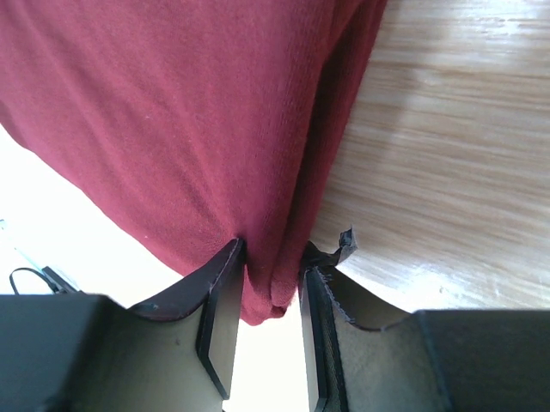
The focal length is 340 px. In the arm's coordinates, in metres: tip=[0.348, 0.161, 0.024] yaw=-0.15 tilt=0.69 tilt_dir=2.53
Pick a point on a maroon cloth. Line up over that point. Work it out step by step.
Maroon cloth: pixel (193, 115)
Where the gripper would land: (284, 233)
Gap right in the picture: about -0.026 m
Gap up in the picture: about 0.058 m
Picture right, in the arm's axes = (cos(yaw), sin(yaw)) = (cos(-0.15), sin(-0.15)) = (0.989, -0.149)
Picture up, in the arm's axes = (-sin(yaw), cos(yaw)) = (0.149, 0.989)
Move = gap right * picture right + gap up * picture up = -0.026 * (0.989, -0.149) + 0.058 * (0.149, 0.989) = (-0.017, 0.061) m
New position = tip + move = (0.348, 0.161) + (-0.017, 0.061) = (0.331, 0.222) m
Length of the move = sqrt((-0.017)^2 + 0.061^2) = 0.063 m
Lined up before moving (within 0.02 m)? 0.063 >= 0.02, so no
